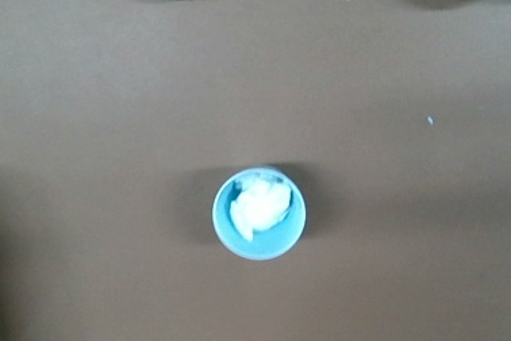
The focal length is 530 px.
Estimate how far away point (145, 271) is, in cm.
54.0
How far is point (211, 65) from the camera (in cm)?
48.6
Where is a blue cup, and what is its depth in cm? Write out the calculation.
Pixel: (272, 242)
Endpoints: (226, 181), (291, 246)
Size in pixels = √((291 − 226)² + (246 − 181)²) = 92 px
Physical size ≈ 8.3 cm
Distance from the camera = focal length × physical size ÷ size in pixels = 530 × 8.3 ÷ 92 = 47.8 cm
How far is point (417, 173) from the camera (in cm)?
50.3
